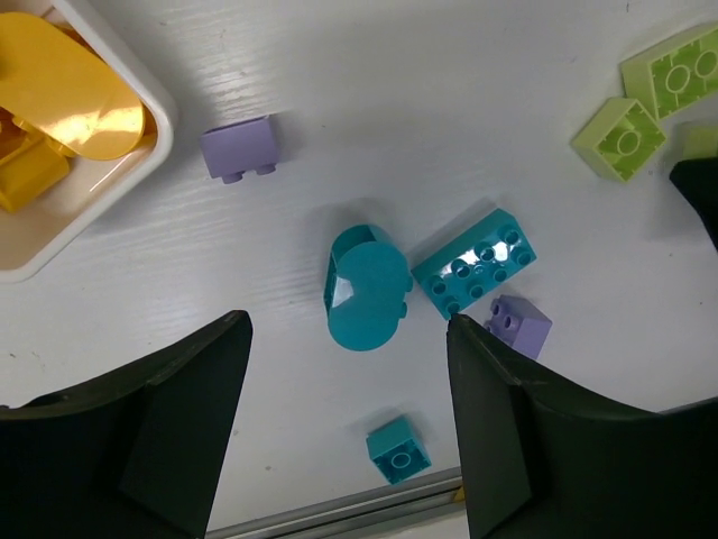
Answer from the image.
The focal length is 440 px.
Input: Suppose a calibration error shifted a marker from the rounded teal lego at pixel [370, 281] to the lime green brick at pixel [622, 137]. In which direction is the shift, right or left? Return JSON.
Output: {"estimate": "right"}
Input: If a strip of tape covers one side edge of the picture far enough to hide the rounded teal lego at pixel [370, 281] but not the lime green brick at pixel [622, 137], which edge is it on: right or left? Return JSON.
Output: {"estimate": "left"}
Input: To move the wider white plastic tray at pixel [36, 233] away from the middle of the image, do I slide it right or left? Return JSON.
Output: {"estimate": "left"}
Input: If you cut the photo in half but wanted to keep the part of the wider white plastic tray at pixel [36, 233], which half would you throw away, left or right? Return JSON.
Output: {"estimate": "right"}
